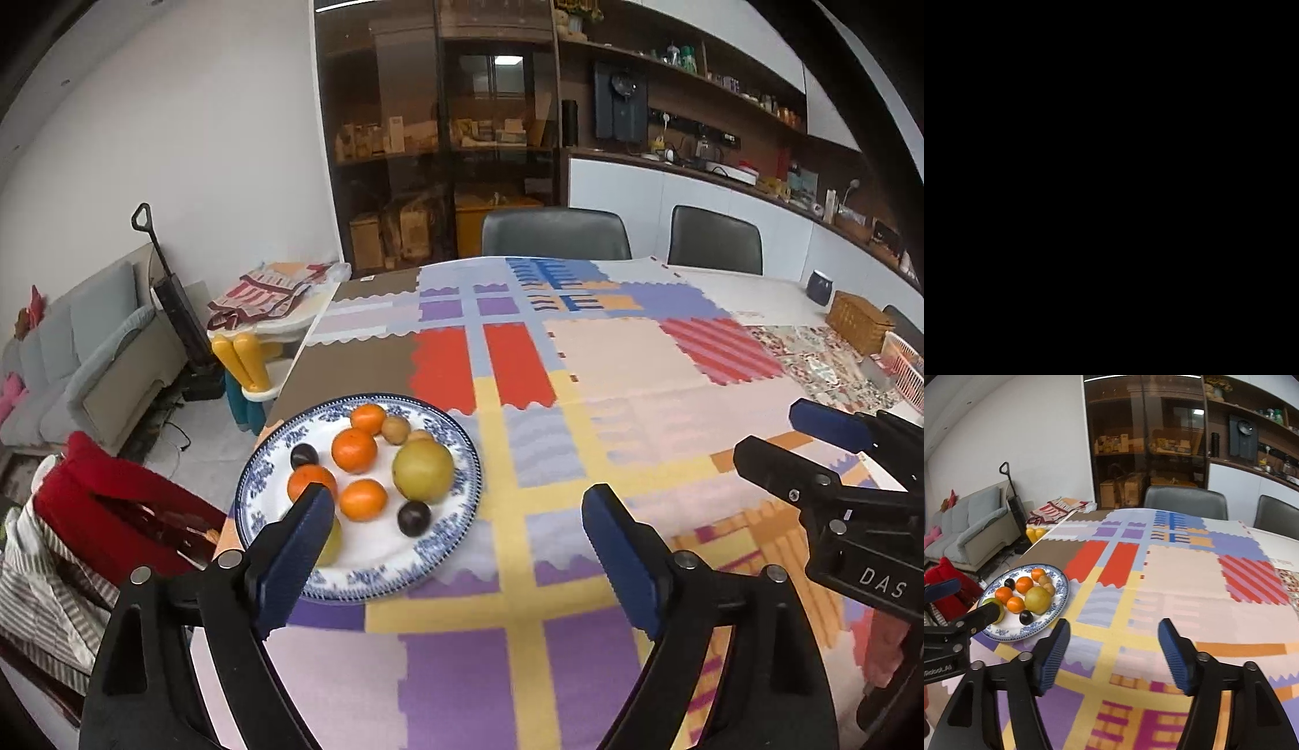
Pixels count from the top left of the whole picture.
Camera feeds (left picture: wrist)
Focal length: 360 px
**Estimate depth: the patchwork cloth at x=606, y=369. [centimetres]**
39.6 centimetres.

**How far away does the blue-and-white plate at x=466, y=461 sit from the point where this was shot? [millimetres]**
292 millimetres.

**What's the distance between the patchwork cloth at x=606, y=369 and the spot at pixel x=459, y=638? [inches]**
13.0 inches.

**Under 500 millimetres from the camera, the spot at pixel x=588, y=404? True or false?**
True.

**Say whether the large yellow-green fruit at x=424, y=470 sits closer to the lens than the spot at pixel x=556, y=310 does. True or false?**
True.

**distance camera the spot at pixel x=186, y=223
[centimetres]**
125.4 centimetres.

